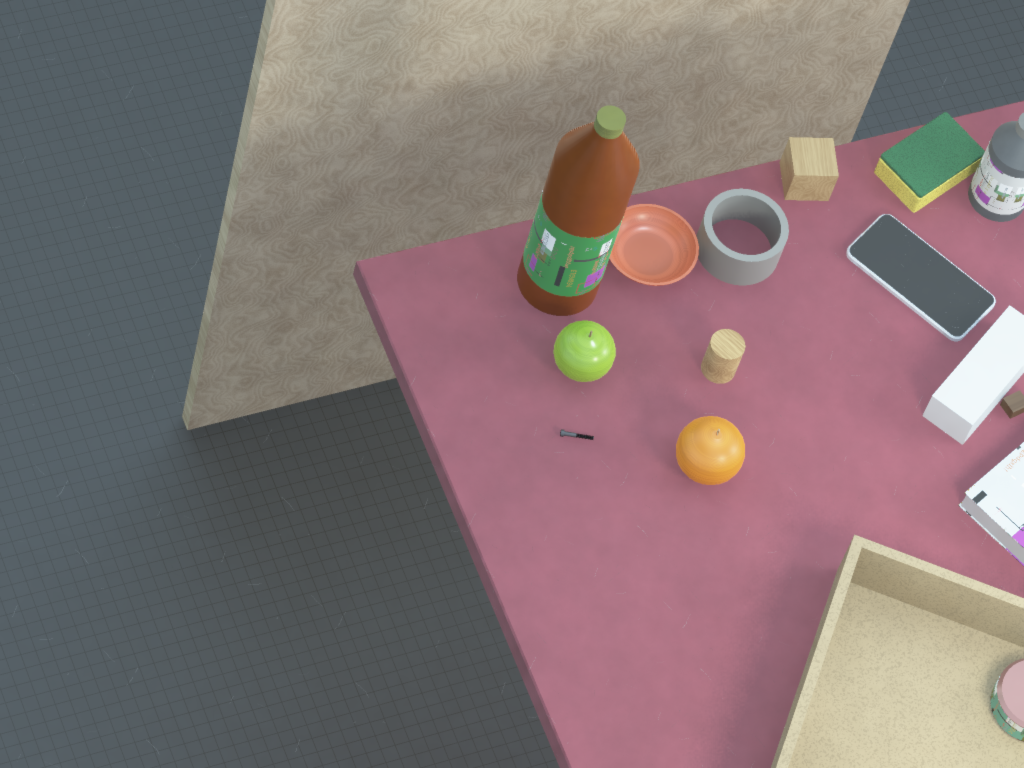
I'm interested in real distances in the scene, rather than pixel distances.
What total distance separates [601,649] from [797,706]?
0.217 meters

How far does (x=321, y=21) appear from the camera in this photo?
4720mm

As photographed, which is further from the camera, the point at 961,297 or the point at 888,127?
the point at 888,127

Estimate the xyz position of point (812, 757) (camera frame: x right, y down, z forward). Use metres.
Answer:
(0.303, 0.377, 4.418)

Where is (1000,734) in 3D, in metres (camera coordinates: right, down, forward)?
(0.499, 0.358, 4.467)

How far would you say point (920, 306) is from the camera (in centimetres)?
471.5

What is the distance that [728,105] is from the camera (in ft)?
17.137

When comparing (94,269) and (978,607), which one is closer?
(978,607)

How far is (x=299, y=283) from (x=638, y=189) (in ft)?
1.438

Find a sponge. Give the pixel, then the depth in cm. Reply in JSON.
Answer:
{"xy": [929, 162], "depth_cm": 478.0}

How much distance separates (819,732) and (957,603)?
8.03 inches

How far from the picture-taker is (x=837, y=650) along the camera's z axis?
4.486m

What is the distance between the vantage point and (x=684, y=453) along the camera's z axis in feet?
14.845

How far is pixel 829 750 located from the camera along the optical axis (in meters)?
4.425

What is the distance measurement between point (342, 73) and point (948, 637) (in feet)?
3.060

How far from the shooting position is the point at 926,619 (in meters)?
4.522

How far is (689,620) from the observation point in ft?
14.693

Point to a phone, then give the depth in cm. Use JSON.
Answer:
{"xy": [921, 277], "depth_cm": 473.4}

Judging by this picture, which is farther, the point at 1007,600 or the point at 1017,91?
the point at 1017,91
